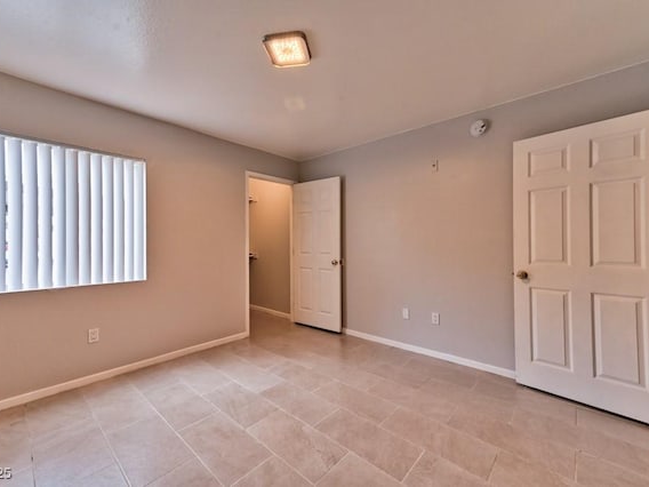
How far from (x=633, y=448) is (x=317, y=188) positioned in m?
3.47

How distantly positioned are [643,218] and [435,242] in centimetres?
141

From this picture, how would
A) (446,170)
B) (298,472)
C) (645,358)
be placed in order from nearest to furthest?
(298,472)
(645,358)
(446,170)

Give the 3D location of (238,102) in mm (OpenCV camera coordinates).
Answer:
(-756, -1226, 2426)

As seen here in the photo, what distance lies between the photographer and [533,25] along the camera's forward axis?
1.67 metres

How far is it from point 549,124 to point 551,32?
847mm

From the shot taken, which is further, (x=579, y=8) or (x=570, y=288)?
(x=570, y=288)

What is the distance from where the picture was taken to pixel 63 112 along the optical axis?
2.17 m

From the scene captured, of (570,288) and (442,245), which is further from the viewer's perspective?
(442,245)

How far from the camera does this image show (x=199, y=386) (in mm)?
2287

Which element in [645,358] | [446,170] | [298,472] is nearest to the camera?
[298,472]

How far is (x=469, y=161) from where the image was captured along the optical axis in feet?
9.10

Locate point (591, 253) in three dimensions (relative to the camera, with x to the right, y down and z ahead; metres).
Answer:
(1.90, 0.07, 2.12)

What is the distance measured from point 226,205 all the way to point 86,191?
52.5 inches

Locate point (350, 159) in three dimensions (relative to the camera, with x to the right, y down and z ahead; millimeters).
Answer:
(320, -1085, 3678)

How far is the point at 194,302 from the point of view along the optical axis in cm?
303

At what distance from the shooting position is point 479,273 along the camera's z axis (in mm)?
2738

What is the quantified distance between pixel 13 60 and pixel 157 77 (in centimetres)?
86

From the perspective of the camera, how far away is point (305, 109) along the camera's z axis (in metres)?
2.61

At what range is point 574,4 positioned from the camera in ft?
5.06

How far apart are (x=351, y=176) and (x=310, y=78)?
1674 mm

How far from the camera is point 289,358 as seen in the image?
2904 millimetres
